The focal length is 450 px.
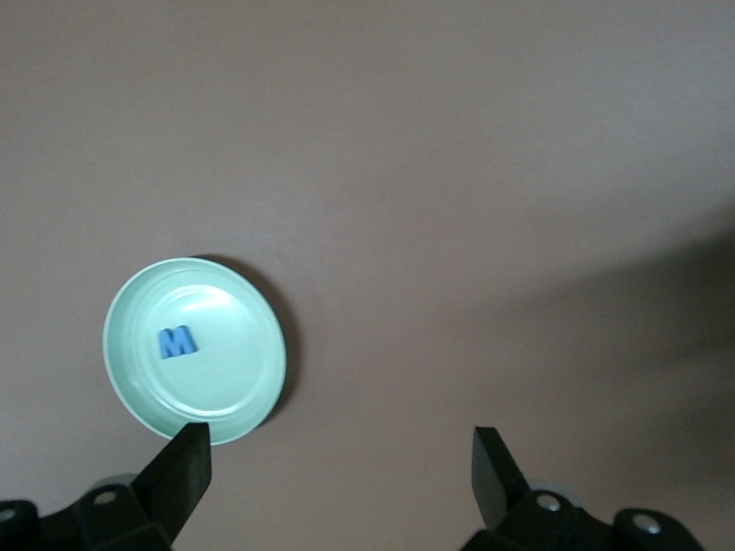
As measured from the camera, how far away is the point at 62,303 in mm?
499

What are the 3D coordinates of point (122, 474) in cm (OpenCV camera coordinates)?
(-27.5, 21.5, 48.8)

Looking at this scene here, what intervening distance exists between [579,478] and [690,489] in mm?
102

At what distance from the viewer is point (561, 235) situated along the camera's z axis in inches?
16.30

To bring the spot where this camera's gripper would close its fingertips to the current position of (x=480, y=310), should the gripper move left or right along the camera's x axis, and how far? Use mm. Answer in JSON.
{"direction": "right", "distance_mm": 117}

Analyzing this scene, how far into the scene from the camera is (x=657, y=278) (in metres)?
0.407

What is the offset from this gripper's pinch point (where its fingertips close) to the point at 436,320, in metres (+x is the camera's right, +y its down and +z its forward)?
(0.075, -0.022, 0.276)

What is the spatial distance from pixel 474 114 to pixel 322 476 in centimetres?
40.2

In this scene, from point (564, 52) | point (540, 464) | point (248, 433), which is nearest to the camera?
point (564, 52)

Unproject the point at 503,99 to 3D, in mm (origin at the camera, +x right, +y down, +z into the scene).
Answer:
(121, -166, 406)

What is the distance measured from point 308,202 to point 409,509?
338 millimetres

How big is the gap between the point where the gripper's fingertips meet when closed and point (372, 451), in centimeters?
32.7

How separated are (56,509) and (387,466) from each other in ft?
1.355

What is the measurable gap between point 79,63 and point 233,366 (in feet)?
1.163

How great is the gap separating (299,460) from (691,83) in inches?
20.52

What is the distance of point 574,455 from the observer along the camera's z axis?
1.440ft

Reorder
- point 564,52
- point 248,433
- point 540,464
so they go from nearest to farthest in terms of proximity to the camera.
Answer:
point 564,52, point 540,464, point 248,433

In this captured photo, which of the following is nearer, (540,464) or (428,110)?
(428,110)

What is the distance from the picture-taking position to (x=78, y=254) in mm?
488

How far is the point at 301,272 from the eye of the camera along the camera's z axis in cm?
45.4

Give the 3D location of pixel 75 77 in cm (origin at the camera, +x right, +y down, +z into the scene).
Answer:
(-31.0, -21.2, 46.2)

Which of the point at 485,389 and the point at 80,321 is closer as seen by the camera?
the point at 485,389

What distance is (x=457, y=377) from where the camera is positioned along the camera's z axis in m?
0.445

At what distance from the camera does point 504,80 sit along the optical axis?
1.324 feet

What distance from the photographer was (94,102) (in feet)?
1.517

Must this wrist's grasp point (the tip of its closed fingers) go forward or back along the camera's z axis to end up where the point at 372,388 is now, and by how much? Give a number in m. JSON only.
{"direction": "forward", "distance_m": 0.295}

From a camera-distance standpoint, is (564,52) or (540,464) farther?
(540,464)
